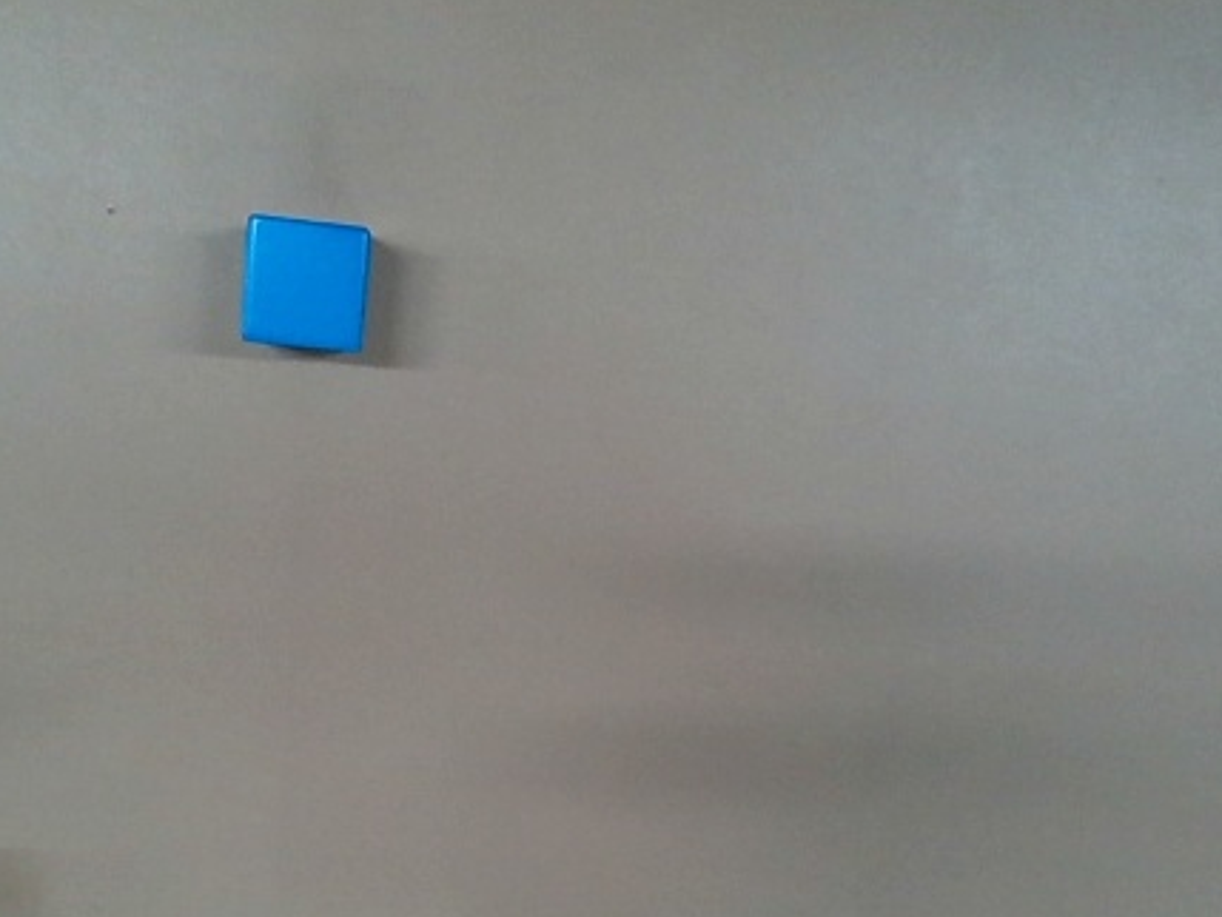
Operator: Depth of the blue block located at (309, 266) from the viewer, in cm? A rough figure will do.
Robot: 44 cm
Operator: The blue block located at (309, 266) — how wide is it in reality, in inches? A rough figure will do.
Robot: 2 in
